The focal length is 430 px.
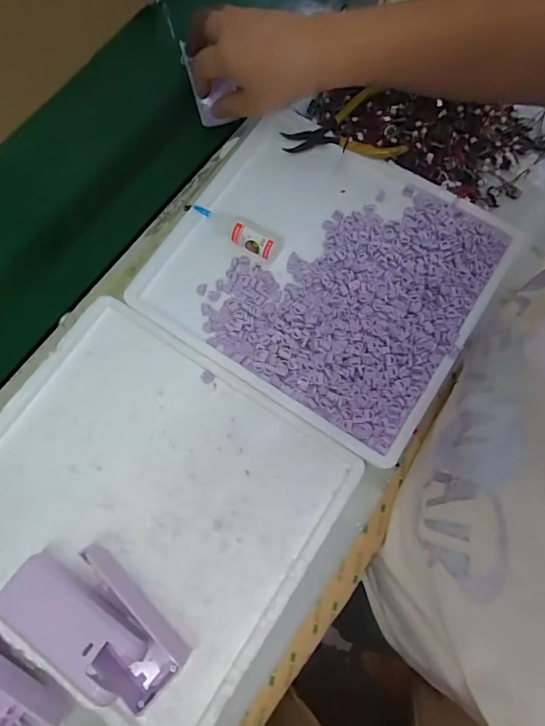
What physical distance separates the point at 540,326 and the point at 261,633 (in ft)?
0.909

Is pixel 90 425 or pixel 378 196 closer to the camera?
pixel 90 425

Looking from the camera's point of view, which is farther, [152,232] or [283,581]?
[152,232]

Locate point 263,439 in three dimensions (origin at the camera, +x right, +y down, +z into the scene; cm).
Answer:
(-0.7, 6.3, 35.8)

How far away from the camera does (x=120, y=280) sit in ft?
1.361

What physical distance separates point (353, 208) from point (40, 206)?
303 mm

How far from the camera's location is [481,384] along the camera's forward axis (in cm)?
26.6

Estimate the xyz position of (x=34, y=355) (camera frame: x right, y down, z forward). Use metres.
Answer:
(-0.221, -0.007, 0.403)

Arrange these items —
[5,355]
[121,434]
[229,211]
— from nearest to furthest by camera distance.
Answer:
[121,434]
[229,211]
[5,355]

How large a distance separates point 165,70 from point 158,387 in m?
0.283

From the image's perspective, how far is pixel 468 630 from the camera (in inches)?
8.75

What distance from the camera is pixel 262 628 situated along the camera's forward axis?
1.033 ft

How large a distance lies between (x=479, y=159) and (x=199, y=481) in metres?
0.409

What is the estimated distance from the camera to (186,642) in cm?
32.2

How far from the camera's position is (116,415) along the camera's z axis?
36.6 centimetres

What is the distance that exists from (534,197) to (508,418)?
0.302m

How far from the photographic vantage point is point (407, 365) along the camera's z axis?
363mm

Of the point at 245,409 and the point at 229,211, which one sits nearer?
the point at 245,409

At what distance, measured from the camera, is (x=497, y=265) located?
387mm

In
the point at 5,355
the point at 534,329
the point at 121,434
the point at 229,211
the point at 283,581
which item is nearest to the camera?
the point at 534,329

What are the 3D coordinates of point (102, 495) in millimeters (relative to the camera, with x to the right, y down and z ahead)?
(-137, 107, 350)

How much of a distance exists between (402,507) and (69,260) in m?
0.412

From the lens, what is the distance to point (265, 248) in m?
0.382
